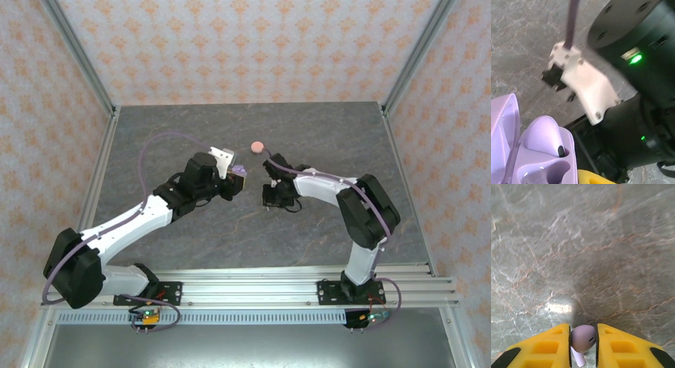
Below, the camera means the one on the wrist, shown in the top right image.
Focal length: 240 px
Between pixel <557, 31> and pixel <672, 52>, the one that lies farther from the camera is pixel <557, 31>.
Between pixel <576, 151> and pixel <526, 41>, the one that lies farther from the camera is pixel <526, 41>.
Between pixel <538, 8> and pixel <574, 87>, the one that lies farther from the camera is pixel <538, 8>.
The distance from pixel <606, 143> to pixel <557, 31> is 25.4 cm.
